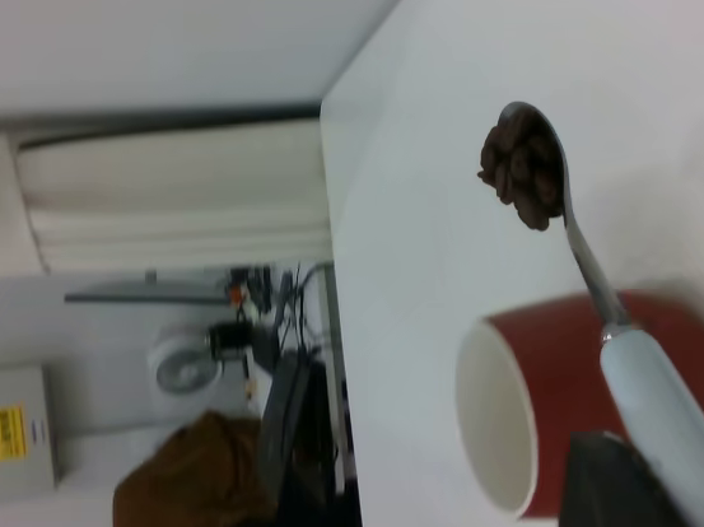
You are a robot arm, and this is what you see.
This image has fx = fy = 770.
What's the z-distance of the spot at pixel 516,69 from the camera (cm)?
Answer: 44.5cm
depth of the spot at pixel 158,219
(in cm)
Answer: 87.8cm
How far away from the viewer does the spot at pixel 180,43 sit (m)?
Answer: 0.702m
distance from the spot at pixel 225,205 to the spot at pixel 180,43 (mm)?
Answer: 232mm
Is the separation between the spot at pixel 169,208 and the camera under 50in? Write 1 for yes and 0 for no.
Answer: 1
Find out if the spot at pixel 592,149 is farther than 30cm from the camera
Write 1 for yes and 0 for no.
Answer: 1
